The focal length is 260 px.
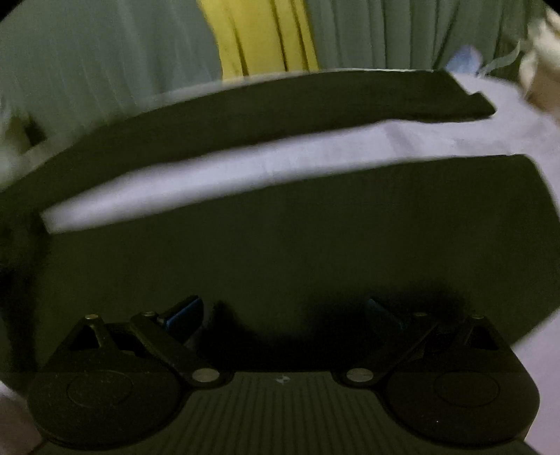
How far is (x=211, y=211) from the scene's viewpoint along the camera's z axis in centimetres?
19.6

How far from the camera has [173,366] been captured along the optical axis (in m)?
0.061

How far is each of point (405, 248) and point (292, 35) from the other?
0.942 m

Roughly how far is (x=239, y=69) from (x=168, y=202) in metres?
0.879

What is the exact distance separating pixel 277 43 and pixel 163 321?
993mm

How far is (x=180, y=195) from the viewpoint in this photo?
0.212m

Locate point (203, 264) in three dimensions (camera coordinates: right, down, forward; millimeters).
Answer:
(-56, 18, 176)

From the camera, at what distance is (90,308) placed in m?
0.167

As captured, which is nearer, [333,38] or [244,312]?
[244,312]

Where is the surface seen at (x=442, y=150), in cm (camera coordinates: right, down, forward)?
(15.6, -8.7, 21.5)

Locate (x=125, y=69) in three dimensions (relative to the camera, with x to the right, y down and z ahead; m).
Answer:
(-0.726, -0.773, 0.847)

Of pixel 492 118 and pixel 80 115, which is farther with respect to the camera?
pixel 80 115

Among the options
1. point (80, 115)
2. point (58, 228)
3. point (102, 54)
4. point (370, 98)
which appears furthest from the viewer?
point (80, 115)

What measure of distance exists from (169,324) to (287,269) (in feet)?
0.291

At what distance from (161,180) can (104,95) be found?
1265 mm

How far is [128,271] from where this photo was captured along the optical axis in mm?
179

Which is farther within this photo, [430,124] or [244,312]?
[430,124]

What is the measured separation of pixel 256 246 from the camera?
0.177 m

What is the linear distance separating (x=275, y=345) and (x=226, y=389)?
9.6cm

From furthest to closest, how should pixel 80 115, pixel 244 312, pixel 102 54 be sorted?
1. pixel 80 115
2. pixel 102 54
3. pixel 244 312

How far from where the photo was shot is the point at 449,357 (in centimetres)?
5.7

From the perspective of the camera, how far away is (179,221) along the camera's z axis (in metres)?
0.197

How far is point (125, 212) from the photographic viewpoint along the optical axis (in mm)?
209
